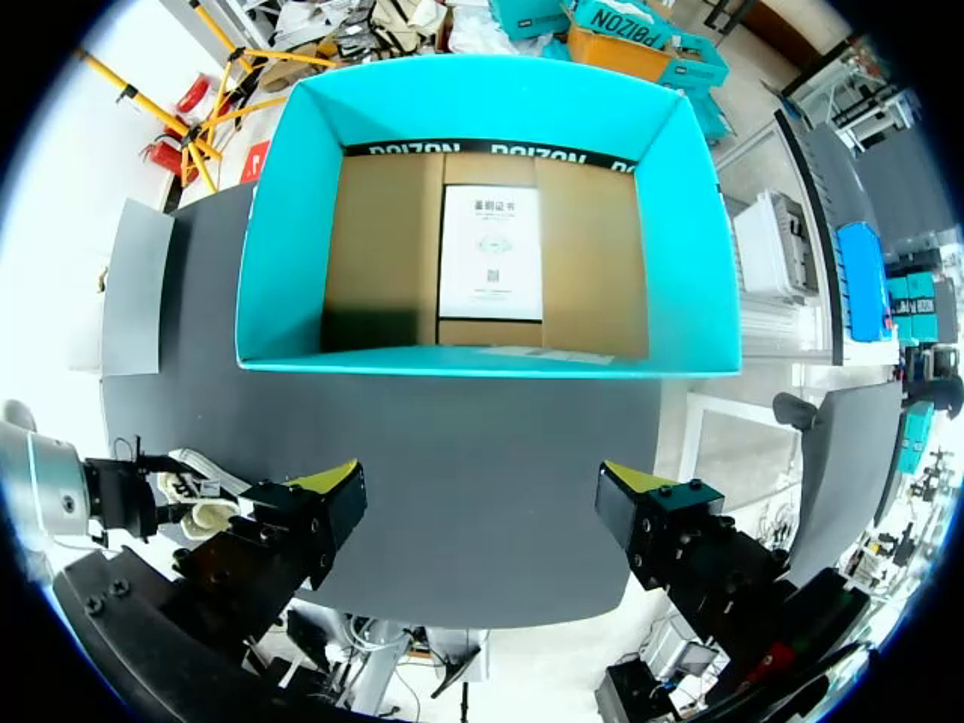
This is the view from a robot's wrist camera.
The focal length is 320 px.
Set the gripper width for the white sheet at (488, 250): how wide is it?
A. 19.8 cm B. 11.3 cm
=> B
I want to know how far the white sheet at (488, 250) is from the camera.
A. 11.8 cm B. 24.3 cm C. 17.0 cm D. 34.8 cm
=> D
